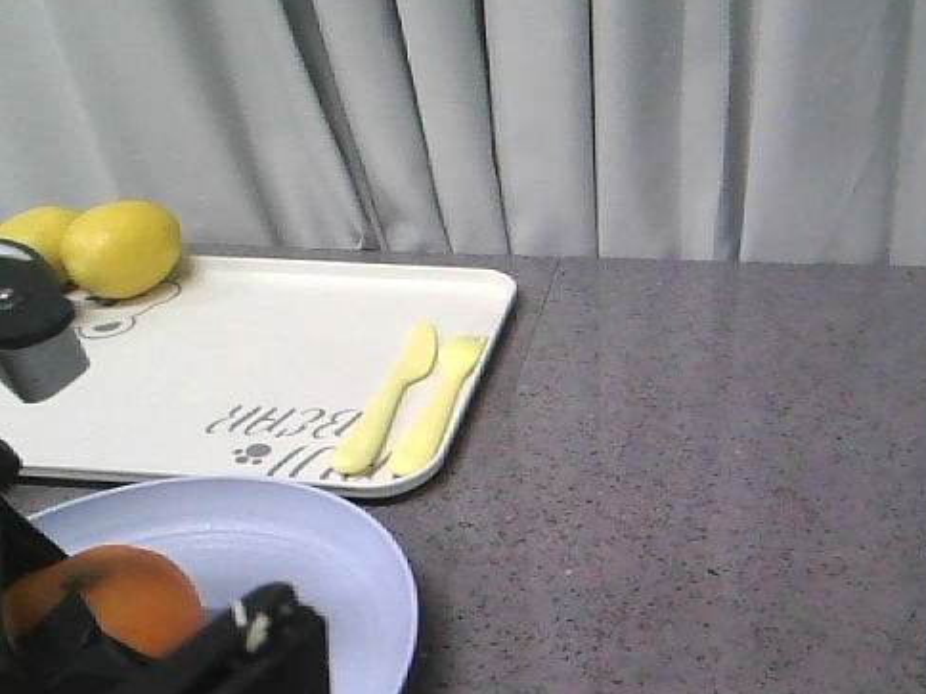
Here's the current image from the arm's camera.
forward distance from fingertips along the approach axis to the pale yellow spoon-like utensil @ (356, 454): 36.5 cm
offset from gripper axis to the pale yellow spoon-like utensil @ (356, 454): left: 13.9 cm; down: 14.3 cm
